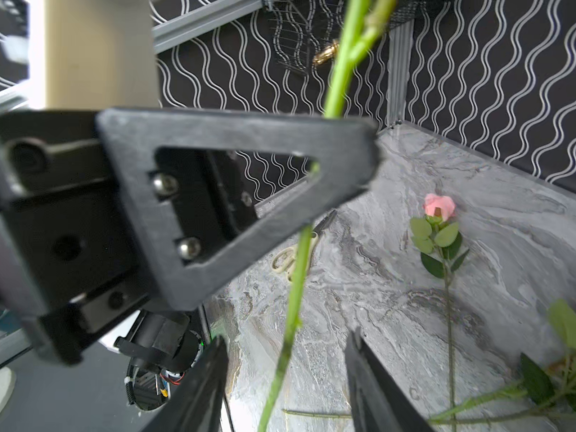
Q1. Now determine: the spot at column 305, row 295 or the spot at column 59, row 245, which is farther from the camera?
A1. the spot at column 305, row 295

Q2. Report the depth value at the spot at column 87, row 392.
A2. 43.8 centimeters

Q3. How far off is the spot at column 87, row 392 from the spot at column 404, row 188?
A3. 74.1 centimeters

